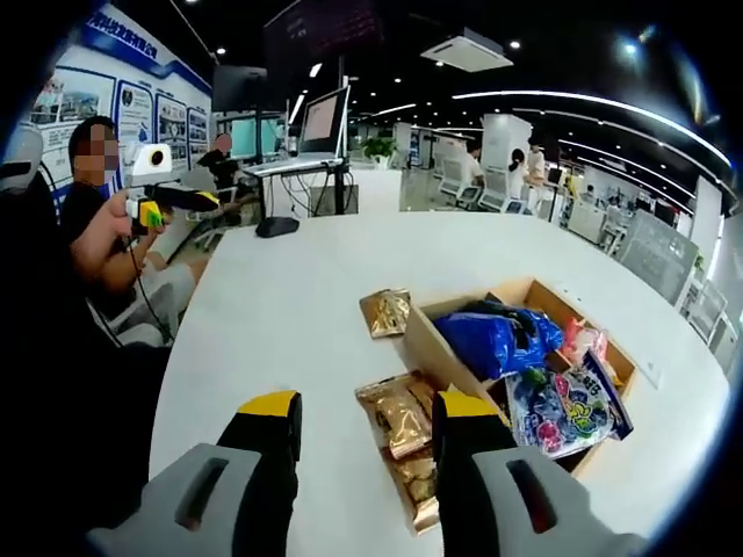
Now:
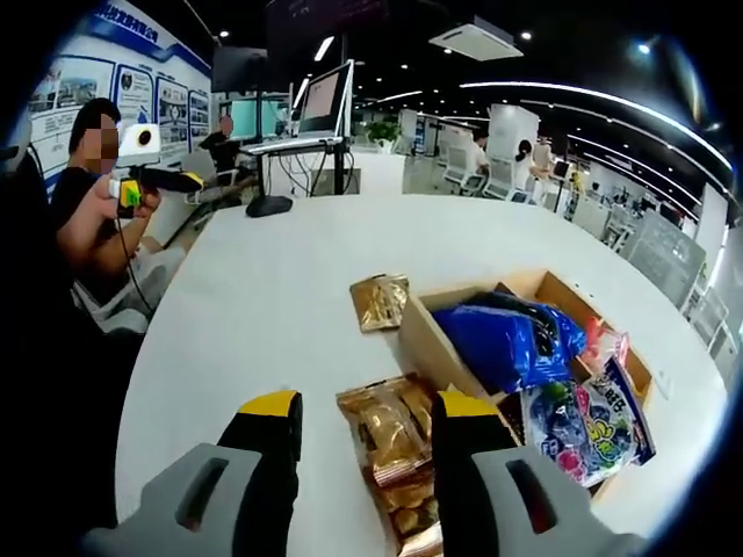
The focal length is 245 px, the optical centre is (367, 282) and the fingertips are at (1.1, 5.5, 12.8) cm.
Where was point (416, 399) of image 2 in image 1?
[421, 390]
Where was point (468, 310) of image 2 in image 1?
[461, 316]
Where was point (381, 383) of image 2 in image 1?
[391, 379]
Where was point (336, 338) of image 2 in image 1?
[348, 345]
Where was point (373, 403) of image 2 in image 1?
[385, 394]
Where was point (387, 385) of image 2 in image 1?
[396, 381]
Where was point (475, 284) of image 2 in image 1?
[467, 295]
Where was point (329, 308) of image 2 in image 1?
[341, 319]
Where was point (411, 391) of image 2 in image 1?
[417, 384]
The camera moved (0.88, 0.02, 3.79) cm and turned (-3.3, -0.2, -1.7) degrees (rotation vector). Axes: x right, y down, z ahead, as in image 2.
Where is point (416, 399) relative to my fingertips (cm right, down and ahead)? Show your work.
In image 1: (421, 390)
Lens distortion: small
With the camera's turn undone = (421, 390) rotated by (3.3, 0.2, 1.7) degrees = (418, 375)
Disparity in y = 375 - 399 = -24 px
Pixels from centre = 375 - 282 = 93 px
Depth = (focal length * move down - pixels from centre * move ahead) / disparity = (245 * 0.02 - 93 * 3.79) / (-24) = (4.9 - 352.47) / (-24) = -347.57 / (-24) = 14.5 cm
Right of the camera ~ 3.2 cm
Down from the camera ~ 7.7 cm
Offset = (right, down, depth) - fingertips = (3.2, 7.7, 14.5) - (1.1, 5.5, 12.8) = (2.1, 2.2, 1.7) cm
Would the fingertips close on that exact spot? no
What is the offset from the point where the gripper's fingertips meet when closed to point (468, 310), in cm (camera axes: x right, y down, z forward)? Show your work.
In image 1: (461, 316)
Lens distortion: small
With the camera's turn undone = (461, 316) rotated by (3.3, 0.2, 1.7) degrees = (461, 305)
Disparity in x = 461 - 468 = -7 px, too small to triangulate
Depth by eye ~ 15.6 cm
Right of the camera ~ 6.9 cm
Down from the camera ~ 1.9 cm
Offset = (right, down, depth) - fingertips = (6.9, 1.9, 15.6) - (1.1, 5.5, 12.8) = (5.8, -3.6, 2.8) cm
Would the fingertips close on that exact spot? no
